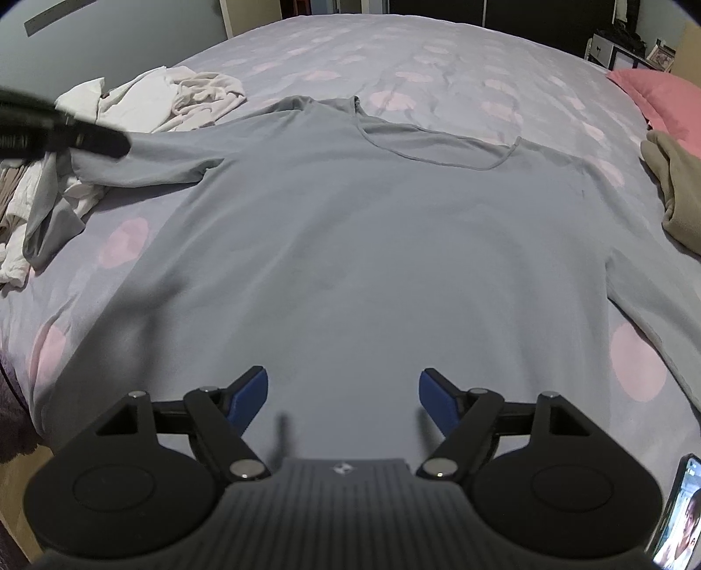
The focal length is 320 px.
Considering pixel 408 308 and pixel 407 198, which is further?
pixel 407 198

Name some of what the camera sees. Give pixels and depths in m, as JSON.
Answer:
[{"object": "bed", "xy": [438, 57], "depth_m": 0.590}, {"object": "grey shirt", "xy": [351, 246], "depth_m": 0.258}]

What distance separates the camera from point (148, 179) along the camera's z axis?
1.025 ft

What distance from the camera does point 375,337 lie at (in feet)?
0.702

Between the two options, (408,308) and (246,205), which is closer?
(408,308)

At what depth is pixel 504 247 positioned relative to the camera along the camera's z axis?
249mm

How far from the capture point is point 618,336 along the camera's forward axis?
198 mm

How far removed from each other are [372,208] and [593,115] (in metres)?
0.584

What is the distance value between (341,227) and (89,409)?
25.8 cm

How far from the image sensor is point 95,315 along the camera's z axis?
0.239 m

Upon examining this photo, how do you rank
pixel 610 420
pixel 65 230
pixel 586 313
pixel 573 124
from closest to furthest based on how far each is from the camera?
pixel 610 420, pixel 586 313, pixel 65 230, pixel 573 124

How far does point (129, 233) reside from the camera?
295 mm

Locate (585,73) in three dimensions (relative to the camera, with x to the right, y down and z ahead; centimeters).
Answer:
(79.7, -73.4, 67.0)

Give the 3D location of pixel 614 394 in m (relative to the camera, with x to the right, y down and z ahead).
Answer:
(0.199, 0.072, 0.173)

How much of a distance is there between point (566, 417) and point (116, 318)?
0.994 feet

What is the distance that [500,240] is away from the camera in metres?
0.253

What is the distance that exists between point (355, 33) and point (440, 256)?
921 millimetres

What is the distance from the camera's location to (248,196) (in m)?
0.303
